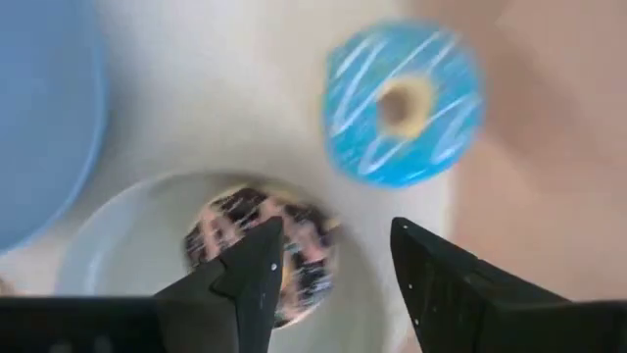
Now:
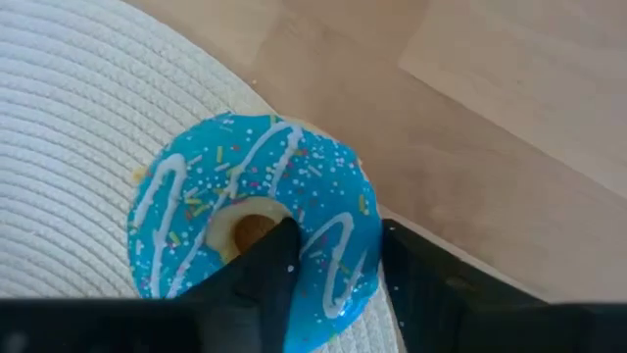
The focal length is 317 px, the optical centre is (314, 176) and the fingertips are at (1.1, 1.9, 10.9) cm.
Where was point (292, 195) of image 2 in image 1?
[439, 78]
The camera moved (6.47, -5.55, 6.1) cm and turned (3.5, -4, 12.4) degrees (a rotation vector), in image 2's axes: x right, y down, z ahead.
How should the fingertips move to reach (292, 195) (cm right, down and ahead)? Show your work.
Match in image 1: (439, 78)
Lens distortion: small
With the camera's turn undone = (439, 78) rotated by (-3.5, 4, -12.4) degrees = (440, 69)
Disparity in x = 440 - 292 = 148 px
Pixels from centre = 440 - 314 = 126 px
Depth = (focal length · move right - pixels from centre · move ahead) / disparity = (317 · 6.47 - 126 · 6.1) / 148 = (2050.99 - 768.6) / 148 = 1282.39 / 148 = 8.7 cm
Right of the camera = (x - centre x) · depth / focal length = (292 - 314) · 8.7 / 317 = -0.6 cm
Down from the camera = (y - centre y) · depth / focal length = (195 - 176) · 8.7 / 317 = 0.5 cm
From the fingertips = (right, down, depth) - fingertips = (-0.6, 0.5, 8.7) - (1.1, 1.9, 10.9) = (-1.7, -1.4, -2.2) cm
Between the fingers? no
